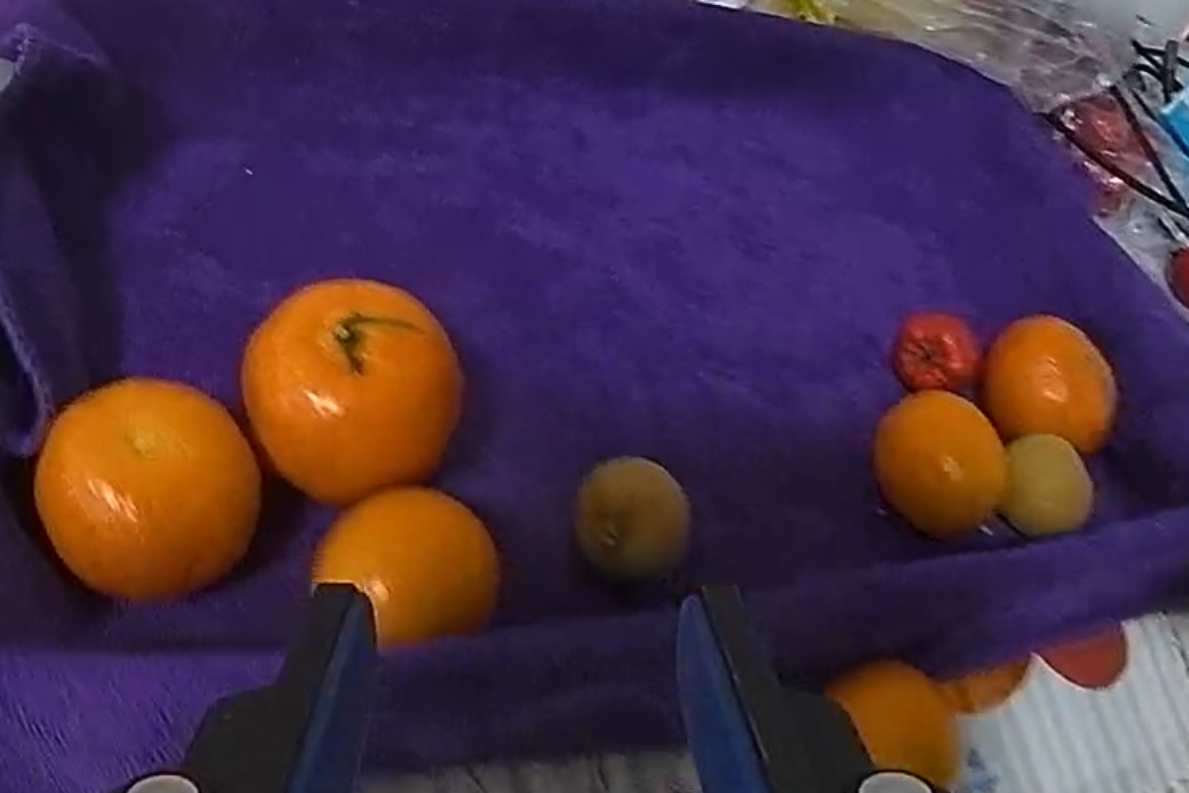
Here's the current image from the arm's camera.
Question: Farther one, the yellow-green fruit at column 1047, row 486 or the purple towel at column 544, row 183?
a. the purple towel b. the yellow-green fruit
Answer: a. the purple towel

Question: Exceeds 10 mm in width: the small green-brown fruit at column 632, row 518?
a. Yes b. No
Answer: a. Yes

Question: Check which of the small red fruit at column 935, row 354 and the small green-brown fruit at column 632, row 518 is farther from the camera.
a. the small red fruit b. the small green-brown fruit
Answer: a. the small red fruit

